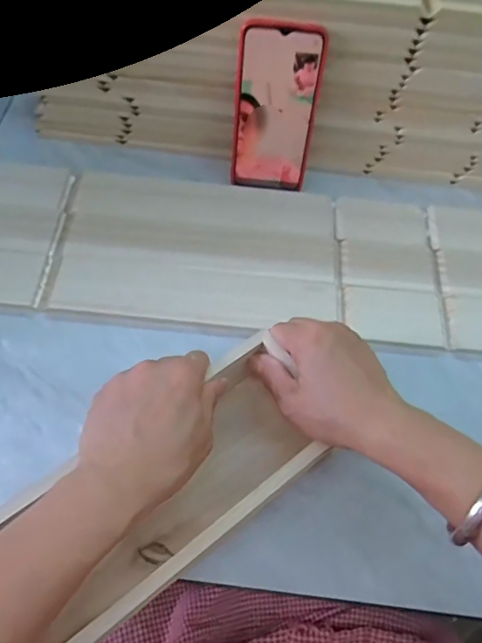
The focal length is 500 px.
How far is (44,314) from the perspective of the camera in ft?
1.494

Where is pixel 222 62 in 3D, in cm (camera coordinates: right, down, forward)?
(-1.7, -23.6, 45.3)

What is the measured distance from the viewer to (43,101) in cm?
53.3

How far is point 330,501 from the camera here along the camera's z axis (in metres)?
0.387

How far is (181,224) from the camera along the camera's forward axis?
521 millimetres

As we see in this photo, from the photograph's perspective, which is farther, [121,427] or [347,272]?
[347,272]

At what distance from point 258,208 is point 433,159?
0.665 feet

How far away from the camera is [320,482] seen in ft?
1.285

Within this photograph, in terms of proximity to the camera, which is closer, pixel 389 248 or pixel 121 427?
pixel 121 427

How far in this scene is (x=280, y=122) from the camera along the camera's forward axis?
49.0 centimetres

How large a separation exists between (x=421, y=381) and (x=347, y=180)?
245 mm

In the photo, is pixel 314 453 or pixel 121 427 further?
pixel 314 453

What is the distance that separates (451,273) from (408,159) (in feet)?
0.463

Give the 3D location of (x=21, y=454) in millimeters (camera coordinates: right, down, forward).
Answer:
(-177, 107, 400)

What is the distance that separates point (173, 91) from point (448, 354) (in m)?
0.367

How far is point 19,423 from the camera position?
0.411 m

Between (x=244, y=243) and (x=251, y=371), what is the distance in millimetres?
166

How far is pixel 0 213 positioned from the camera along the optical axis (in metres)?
0.503

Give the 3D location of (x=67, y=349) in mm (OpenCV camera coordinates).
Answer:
(-154, 25, 441)

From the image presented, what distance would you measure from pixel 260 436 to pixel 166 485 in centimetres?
12.2

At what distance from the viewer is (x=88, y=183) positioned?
0.532 meters

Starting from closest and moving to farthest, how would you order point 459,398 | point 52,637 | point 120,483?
point 120,483
point 52,637
point 459,398

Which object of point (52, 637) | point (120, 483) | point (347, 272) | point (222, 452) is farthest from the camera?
point (347, 272)
